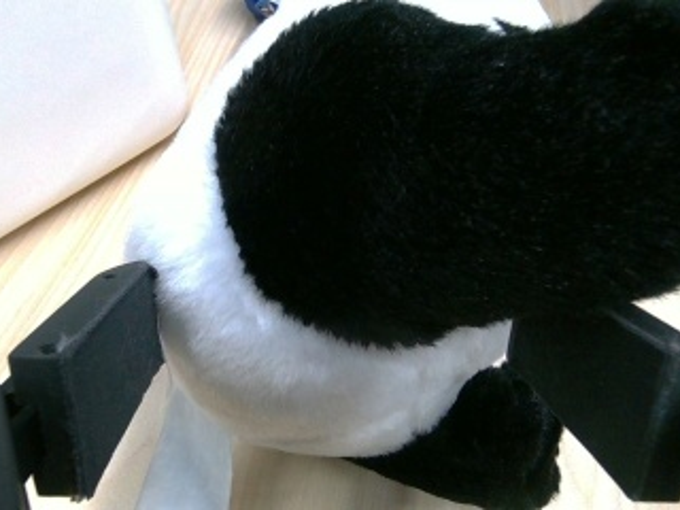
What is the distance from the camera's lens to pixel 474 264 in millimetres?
65

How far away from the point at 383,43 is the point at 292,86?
0.054 feet

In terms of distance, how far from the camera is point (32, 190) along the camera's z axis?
225mm

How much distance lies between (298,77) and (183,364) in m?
0.062

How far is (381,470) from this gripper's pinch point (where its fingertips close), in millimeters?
87

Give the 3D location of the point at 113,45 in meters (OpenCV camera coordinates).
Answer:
(-0.112, -0.104, 0.216)

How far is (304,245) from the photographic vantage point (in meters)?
0.080

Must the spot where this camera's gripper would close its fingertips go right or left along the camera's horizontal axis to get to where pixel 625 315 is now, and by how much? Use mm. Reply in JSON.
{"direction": "right", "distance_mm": 45}

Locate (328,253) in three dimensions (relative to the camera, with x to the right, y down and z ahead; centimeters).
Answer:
(-0.2, 0.0, 7.8)

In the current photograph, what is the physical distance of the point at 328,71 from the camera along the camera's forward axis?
0.075 metres

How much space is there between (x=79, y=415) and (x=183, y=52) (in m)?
0.349

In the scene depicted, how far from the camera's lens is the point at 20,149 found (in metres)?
0.208

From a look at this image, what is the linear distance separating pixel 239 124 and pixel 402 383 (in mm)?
61

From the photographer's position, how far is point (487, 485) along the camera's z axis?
145 millimetres

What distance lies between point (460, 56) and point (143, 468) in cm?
18.3

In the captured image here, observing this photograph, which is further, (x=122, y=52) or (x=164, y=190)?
(x=122, y=52)

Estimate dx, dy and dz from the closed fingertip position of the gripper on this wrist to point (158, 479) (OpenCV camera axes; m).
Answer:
(-0.070, 0.081, 0.059)

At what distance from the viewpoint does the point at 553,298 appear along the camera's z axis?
0.064 meters

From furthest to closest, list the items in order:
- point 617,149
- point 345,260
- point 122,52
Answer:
point 122,52 > point 345,260 > point 617,149

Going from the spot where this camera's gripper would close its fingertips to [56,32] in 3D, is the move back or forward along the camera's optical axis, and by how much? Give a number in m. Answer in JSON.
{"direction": "forward", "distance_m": 0.078}

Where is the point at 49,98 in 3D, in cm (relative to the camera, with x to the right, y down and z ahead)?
(-13.9, -7.5, 20.6)

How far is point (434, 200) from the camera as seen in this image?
0.217 feet

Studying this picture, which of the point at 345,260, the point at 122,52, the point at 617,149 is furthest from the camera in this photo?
the point at 122,52

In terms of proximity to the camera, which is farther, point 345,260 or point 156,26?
point 156,26

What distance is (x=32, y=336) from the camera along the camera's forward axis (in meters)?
0.062

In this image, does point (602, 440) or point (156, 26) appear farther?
point (156, 26)
